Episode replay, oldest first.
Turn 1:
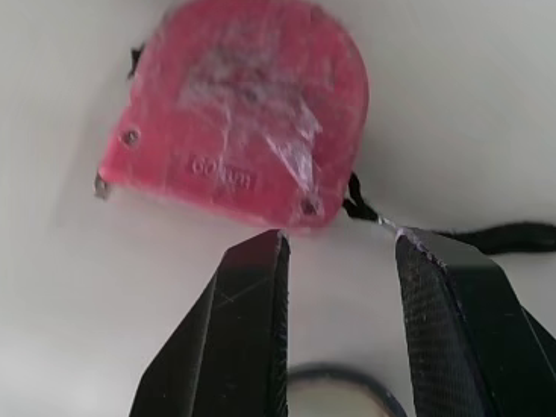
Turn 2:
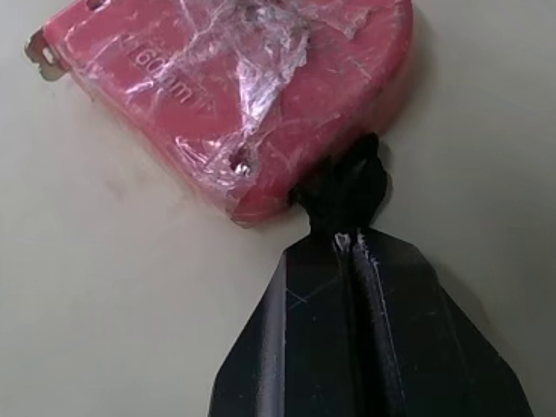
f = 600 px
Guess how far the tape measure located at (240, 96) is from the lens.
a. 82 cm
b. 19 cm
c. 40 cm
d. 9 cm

d

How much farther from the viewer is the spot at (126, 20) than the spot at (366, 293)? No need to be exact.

2 cm

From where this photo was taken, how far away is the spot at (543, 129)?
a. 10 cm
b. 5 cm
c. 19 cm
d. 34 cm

a

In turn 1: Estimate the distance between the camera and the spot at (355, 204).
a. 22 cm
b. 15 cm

b

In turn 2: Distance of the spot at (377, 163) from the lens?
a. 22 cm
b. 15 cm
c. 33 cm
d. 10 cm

d

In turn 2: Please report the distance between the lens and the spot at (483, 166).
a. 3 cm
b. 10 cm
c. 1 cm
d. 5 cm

b

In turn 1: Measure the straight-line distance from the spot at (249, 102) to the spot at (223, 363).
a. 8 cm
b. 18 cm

a

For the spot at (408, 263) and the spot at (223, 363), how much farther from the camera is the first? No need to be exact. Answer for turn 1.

3 cm

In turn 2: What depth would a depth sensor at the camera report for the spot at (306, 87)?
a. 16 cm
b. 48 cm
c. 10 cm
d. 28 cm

c

